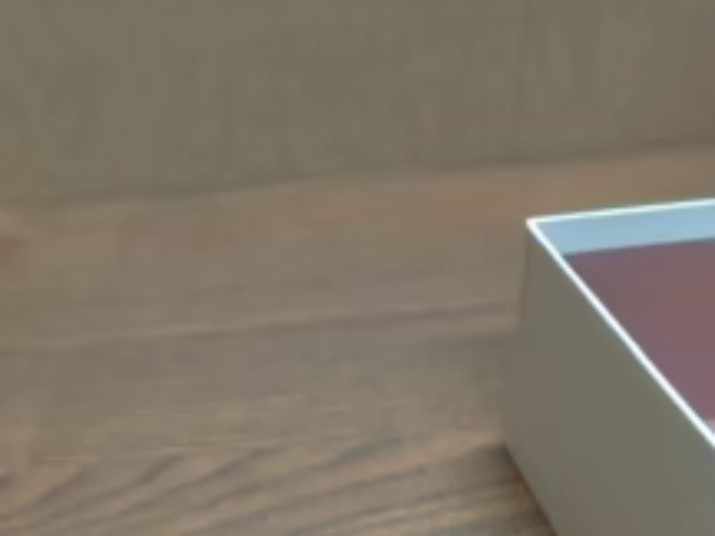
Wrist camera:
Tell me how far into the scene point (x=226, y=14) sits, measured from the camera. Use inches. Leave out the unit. 22.7
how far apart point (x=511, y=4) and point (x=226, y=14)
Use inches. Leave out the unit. 6.1
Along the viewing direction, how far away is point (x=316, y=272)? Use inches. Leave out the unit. 20.9
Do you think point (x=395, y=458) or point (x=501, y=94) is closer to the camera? point (x=395, y=458)
